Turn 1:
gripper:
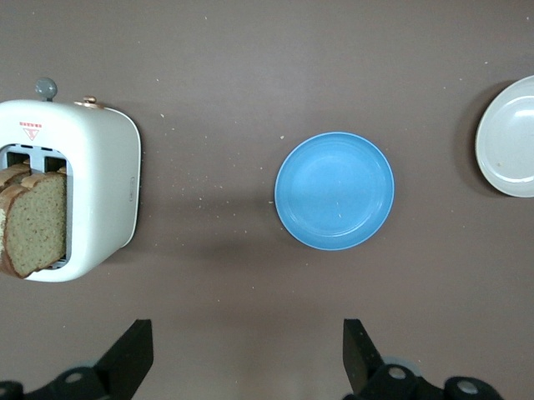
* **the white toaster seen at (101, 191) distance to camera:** 40.4 cm
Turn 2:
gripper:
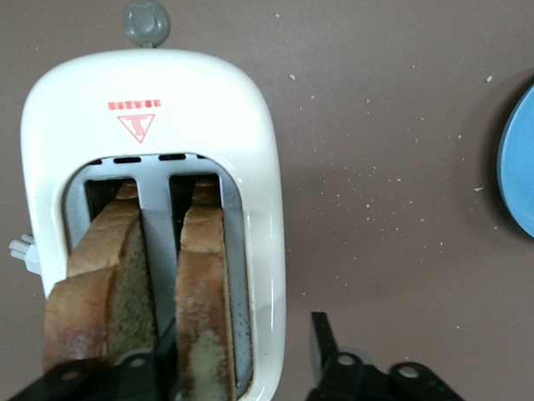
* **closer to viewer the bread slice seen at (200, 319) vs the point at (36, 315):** the bread slice seen at (200, 319)
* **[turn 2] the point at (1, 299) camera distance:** 34.0 cm
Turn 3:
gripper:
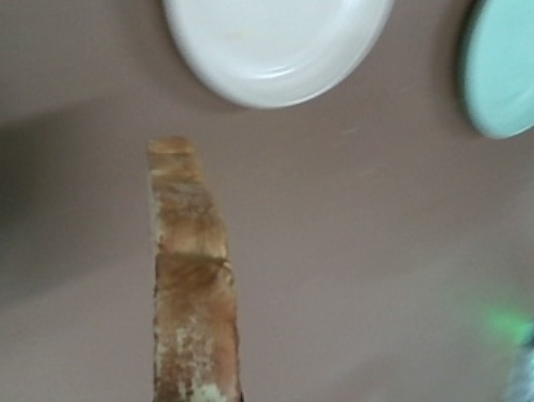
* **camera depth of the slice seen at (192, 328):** 12.0 cm
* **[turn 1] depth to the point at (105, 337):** 60.1 cm
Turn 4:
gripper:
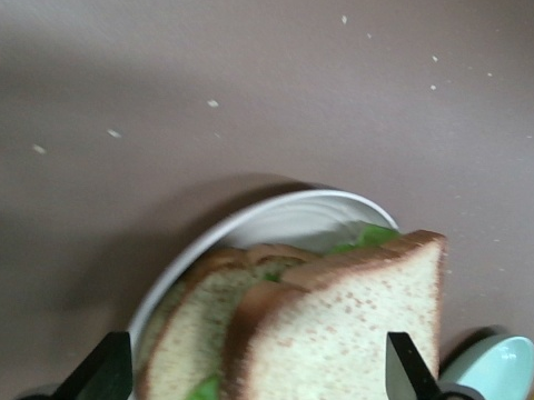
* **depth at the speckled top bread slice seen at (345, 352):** 21.3 cm
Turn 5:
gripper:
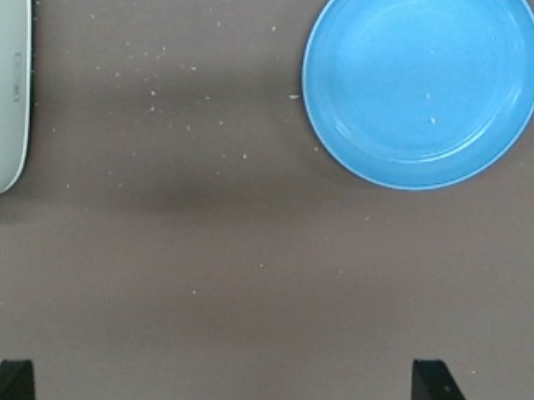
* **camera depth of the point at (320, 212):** 58.2 cm
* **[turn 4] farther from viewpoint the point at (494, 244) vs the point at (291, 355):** the point at (494, 244)
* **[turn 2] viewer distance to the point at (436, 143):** 33.7 cm
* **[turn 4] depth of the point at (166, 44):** 18.9 cm
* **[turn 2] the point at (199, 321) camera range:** 11.8 cm
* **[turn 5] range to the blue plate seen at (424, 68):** 52.9 cm
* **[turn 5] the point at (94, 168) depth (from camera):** 56.1 cm
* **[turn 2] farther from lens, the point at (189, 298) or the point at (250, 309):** the point at (250, 309)
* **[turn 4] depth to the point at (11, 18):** 15.8 cm
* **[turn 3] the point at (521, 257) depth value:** 85.2 cm
